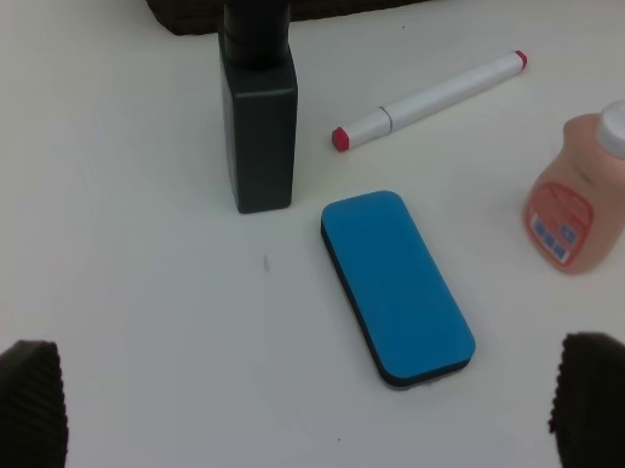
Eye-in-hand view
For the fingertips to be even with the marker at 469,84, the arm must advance 0.415 m.
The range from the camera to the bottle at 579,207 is 0.408 m.
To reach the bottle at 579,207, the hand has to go right.
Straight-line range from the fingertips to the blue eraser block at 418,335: 0.288 m.
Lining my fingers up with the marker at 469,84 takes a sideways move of 0.130 m right.
